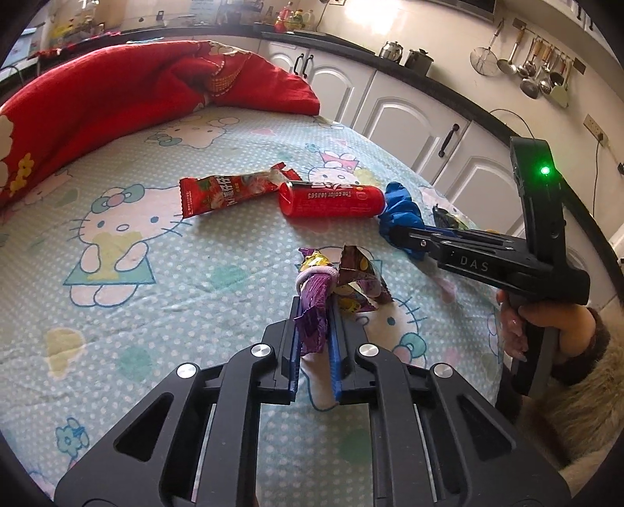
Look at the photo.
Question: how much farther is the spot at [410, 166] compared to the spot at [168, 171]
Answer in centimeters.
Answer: 57.8 cm

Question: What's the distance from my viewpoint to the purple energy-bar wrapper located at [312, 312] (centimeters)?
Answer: 10.2 cm

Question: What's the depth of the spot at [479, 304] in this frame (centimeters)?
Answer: 19.7 cm

